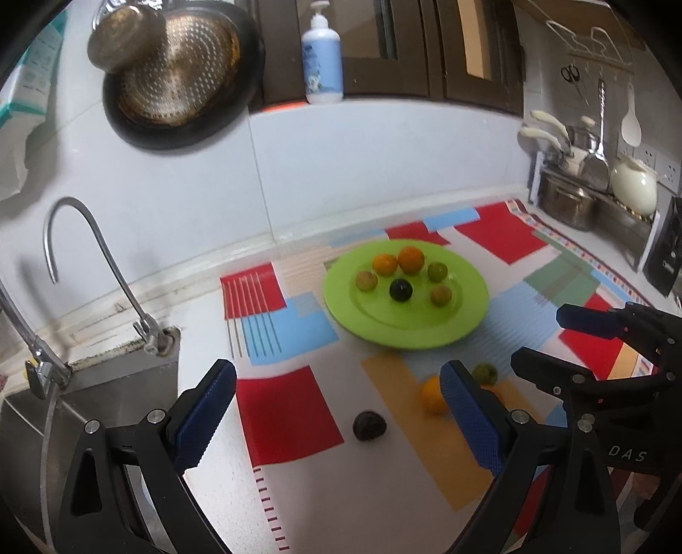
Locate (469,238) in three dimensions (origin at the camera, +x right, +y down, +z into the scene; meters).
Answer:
(0.249, -0.096, 0.442)

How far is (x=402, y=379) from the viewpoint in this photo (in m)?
0.24

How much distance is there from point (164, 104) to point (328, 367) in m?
0.36

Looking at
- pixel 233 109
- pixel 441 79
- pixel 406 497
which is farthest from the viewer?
pixel 441 79

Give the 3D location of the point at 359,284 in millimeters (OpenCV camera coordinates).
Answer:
(29, -7, 339)

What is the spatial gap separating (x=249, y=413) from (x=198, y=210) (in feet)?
0.93

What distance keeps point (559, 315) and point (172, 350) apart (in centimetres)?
44.1

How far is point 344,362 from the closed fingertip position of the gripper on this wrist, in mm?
145

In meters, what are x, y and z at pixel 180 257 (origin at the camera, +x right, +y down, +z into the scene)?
(-0.247, -0.050, 0.356)

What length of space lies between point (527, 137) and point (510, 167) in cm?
11.9

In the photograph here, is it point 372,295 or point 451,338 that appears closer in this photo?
point 451,338

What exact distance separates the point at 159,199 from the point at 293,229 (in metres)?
0.22

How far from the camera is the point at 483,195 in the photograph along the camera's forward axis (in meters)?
0.51

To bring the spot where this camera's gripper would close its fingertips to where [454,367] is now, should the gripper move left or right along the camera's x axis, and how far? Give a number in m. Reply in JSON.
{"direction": "right", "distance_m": 0.048}

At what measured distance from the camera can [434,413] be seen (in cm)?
20.9

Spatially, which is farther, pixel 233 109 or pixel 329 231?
pixel 329 231

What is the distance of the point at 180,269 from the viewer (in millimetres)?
363

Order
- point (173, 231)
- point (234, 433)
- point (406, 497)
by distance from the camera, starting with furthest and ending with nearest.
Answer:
point (173, 231), point (234, 433), point (406, 497)

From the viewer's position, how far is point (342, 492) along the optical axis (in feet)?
0.54

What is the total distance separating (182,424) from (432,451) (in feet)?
0.66

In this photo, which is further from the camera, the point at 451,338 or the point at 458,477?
the point at 451,338

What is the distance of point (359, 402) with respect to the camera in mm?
230

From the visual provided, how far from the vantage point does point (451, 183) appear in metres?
0.48

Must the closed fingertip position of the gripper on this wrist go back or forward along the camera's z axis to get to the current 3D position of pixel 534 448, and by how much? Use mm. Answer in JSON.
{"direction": "back", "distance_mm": 84}

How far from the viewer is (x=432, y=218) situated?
47.8cm

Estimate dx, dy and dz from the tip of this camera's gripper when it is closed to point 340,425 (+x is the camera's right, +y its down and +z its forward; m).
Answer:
(0.003, 0.088, 0.082)

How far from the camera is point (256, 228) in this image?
384mm
